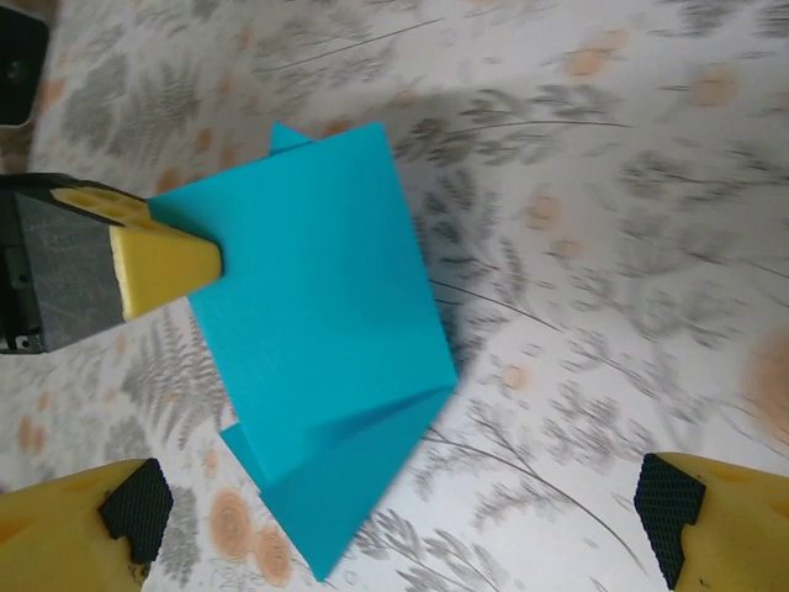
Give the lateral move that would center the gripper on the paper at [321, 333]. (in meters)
Close to 0.032 m left.
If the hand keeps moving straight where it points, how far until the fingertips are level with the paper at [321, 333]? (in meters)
Approximately 0.101 m.
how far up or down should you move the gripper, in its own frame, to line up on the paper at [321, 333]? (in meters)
The gripper should go 0.025 m down.
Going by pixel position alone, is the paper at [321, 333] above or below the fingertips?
The paper at [321, 333] appears above the fingertips in the frame.
